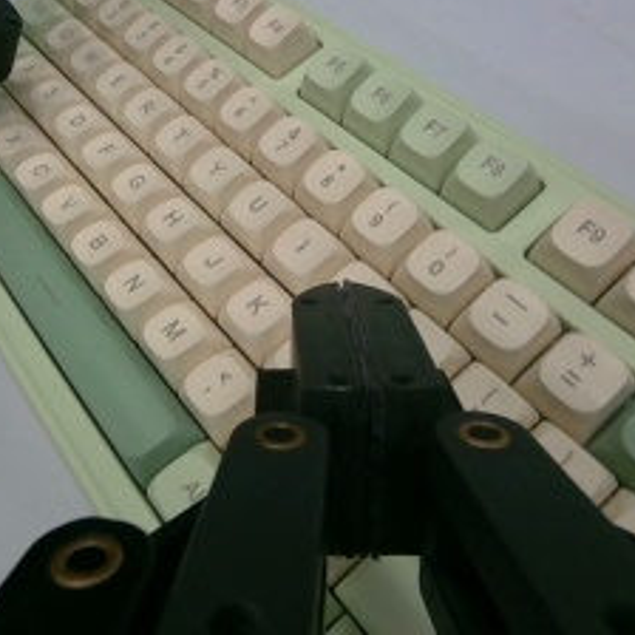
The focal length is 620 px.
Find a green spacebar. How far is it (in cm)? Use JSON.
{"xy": [140, 415], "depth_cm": 14.1}
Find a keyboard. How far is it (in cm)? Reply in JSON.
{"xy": [208, 163], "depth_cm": 17.5}
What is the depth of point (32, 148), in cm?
19.3
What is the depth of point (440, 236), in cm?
14.5
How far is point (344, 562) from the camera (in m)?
0.107
